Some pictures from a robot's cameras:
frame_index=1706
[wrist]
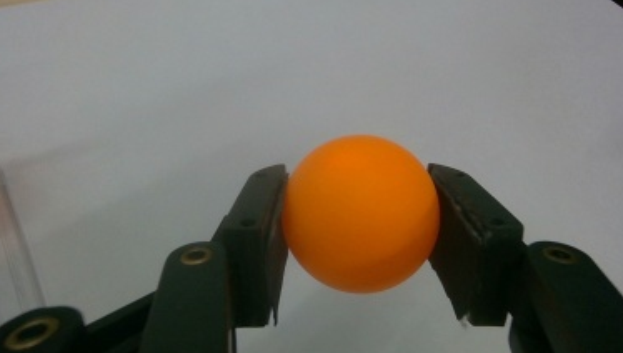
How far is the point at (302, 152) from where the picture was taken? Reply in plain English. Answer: Roughly 22.1 cm.
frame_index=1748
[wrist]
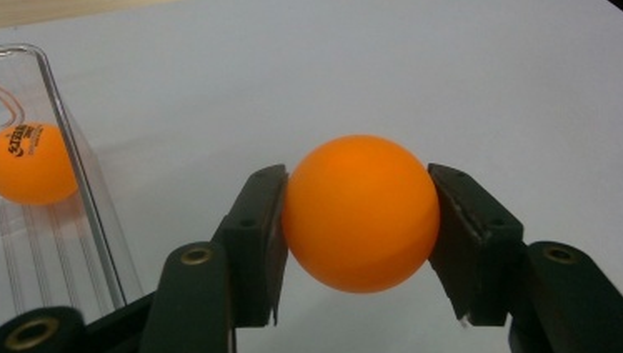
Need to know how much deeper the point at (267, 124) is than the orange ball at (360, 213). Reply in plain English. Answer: Depth difference is 16.8 cm.
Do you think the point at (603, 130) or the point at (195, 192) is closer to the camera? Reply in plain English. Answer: The point at (195, 192) is closest.
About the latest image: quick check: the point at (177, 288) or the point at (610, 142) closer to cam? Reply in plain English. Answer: The closer one is the point at (177, 288).
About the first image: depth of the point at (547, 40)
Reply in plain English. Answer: 34.0 cm.
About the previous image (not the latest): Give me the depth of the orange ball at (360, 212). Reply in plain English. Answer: Close to 7.2 cm.
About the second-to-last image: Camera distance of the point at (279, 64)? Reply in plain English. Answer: Close to 25.3 cm.
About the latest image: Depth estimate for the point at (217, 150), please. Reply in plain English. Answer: 22.3 cm from the camera.
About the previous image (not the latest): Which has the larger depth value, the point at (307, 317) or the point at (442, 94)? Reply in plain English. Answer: It would be the point at (442, 94).
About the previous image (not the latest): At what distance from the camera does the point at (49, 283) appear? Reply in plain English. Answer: It's roughly 16.0 cm from the lens.
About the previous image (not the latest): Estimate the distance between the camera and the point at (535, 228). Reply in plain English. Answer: 22.4 cm from the camera.
